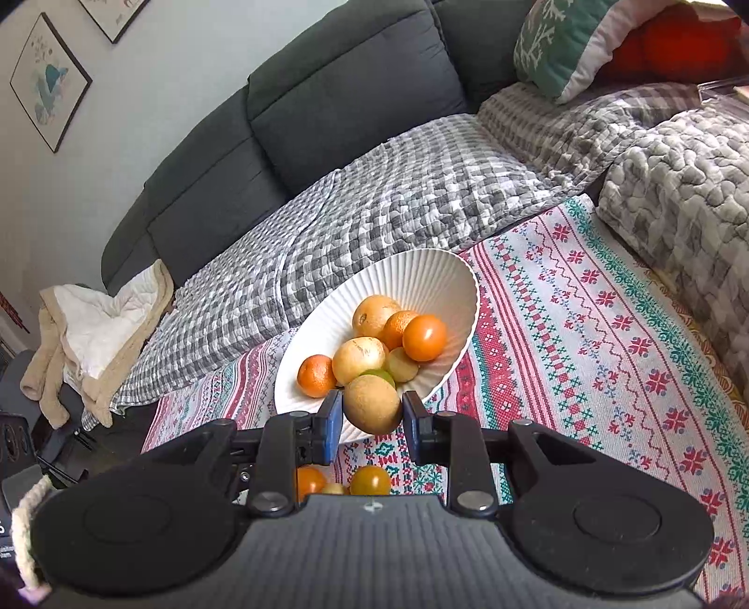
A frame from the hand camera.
Is the width of the tan round fruit located at 370,400 shorter than 41 mm? (yes/no) Answer: yes
If the robot picked up the tan round fruit located at 370,400 and set it down at the white ribbed ceramic bowl located at 433,282, would the object move farther from the camera or closer to the camera? Answer: farther
With the camera as the reference point, is the tan round fruit located at 370,400 farther or closer than the partly hidden yellow fruit located at 360,354? Answer: closer
Toward the white ribbed ceramic bowl located at 433,282 in the image: is the tan round fruit located at 370,400 moved up or down? Answer: up
